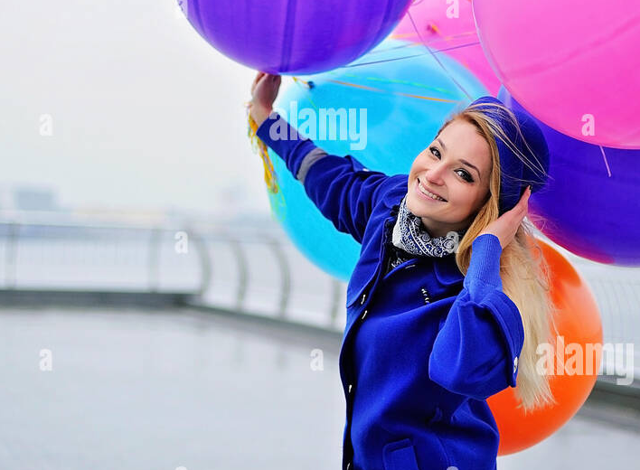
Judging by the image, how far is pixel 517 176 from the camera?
243 cm

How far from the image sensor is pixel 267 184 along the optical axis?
322 cm

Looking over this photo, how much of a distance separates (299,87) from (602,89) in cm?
119

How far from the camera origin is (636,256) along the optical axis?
8.62 feet

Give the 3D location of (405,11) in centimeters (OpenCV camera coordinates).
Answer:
(25, -64, 277)

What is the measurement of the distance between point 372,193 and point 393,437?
67 centimetres

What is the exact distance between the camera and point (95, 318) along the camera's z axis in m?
13.5

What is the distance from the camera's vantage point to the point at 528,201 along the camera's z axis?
8.33 ft

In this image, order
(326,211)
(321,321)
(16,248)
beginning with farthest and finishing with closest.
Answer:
(16,248)
(321,321)
(326,211)

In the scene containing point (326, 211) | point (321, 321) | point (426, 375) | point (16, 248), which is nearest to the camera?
point (426, 375)

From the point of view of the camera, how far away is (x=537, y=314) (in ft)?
7.62

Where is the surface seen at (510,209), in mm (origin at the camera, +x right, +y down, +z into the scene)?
(476, -65, 2449)

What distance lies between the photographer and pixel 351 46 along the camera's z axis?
2.67m

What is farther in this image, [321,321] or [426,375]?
[321,321]

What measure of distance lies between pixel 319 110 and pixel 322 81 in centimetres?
10

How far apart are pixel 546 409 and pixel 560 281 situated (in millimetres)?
356

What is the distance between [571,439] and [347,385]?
5198 mm

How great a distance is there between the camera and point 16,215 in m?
14.8

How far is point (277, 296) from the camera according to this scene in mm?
13965

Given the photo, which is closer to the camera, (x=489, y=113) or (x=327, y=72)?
(x=489, y=113)

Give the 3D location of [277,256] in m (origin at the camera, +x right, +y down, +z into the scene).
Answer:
(-0.59, 0.29, 13.58)

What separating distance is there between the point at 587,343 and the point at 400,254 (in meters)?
0.65

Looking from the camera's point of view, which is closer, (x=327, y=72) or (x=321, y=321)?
(x=327, y=72)
